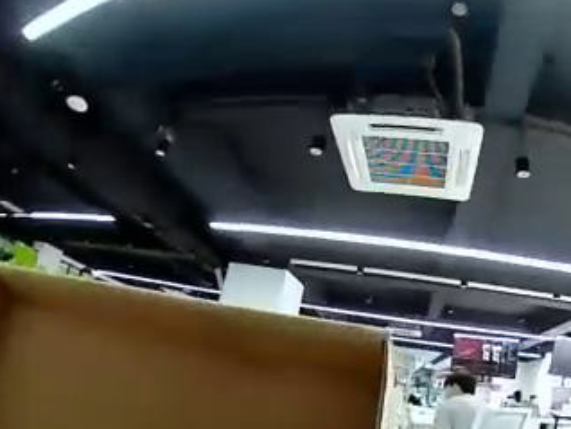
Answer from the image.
Looking at the surface at (527, 157) and the surface at (417, 336), the camera sits closer to the surface at (527, 157).
Measured from the camera, the surface at (167, 166) is 3.72 meters away.
In this photo, of the surface at (130, 110) and the surface at (464, 149), the more distant one is the surface at (130, 110).
A straight line from the surface at (464, 149) to the surface at (167, 166) would be 2.75 meters long.
